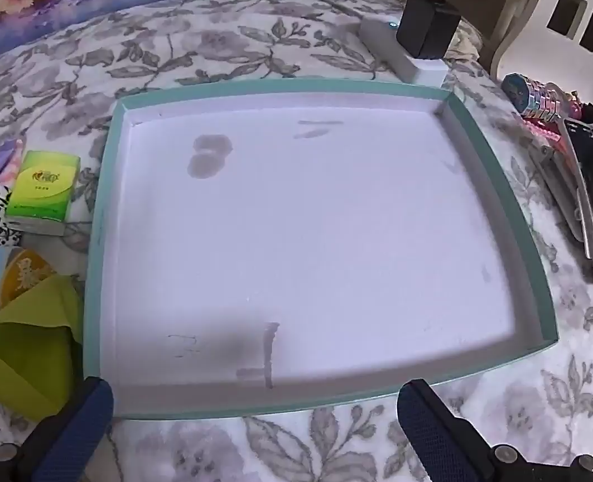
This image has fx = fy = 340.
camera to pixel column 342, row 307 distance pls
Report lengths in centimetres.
Approximately 19.9 cm.
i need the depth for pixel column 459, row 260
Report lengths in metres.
Approximately 0.223 m.
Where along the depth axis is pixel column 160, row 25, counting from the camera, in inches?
Approximately 13.2 in.
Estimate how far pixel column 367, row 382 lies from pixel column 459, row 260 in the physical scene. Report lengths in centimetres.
Approximately 11.0 cm.
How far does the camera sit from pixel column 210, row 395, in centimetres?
Approximately 16.8 cm.
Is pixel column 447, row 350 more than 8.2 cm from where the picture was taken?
Yes.
